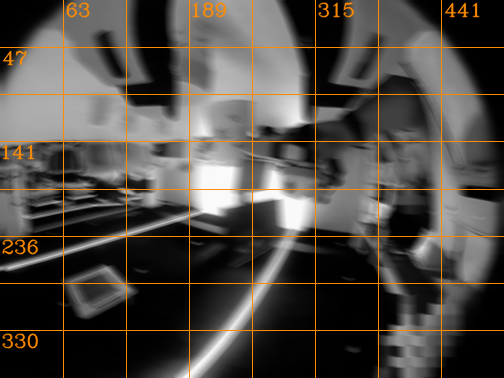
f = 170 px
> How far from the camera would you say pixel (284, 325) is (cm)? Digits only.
177
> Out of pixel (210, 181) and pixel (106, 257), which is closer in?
pixel (106, 257)
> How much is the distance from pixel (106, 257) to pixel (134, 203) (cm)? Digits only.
344
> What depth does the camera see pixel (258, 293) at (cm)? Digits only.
210
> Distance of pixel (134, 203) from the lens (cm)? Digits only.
574
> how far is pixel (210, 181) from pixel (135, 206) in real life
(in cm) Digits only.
335
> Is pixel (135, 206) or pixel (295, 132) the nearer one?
pixel (295, 132)
